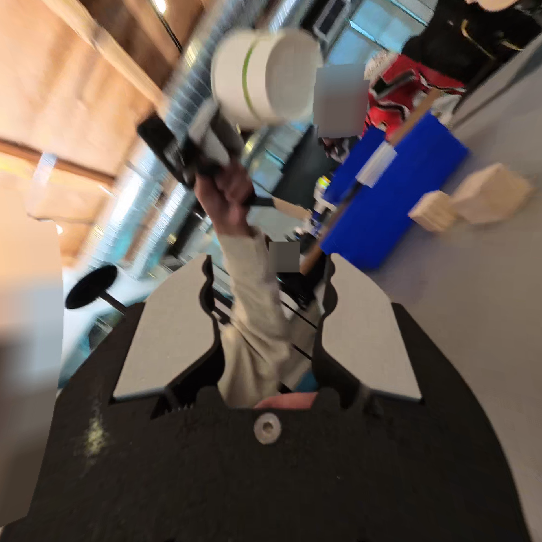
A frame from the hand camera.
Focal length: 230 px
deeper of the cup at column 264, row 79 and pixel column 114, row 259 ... pixel column 114, row 259
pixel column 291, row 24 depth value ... 307 centimeters
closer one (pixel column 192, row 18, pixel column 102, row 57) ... pixel column 102, row 57
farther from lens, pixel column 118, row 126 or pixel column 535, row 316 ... pixel column 118, row 126
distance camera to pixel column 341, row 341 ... 7 centimeters
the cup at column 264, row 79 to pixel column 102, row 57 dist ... 319 centimeters
